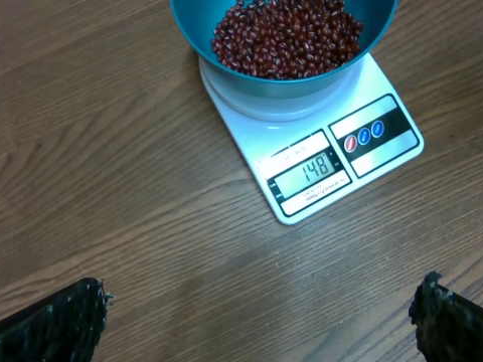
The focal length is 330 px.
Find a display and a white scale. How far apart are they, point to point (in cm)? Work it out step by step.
Display: at (315, 169), depth ≈ 29.3 cm
White scale: at (324, 140), depth ≈ 29.4 cm
Offset in the image plane ≈ 2.8 cm
Depth offset = 29.4 − 29.3 = 0.1 cm
Straight-line distance = √(offset in the image plane² + depth offset²) = √(2.8² + 0.1²) = 2.8 cm
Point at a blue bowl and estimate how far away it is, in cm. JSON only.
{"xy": [198, 14], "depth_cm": 26.7}
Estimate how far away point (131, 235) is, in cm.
30.2
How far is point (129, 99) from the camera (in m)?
0.332
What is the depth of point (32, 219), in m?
0.308
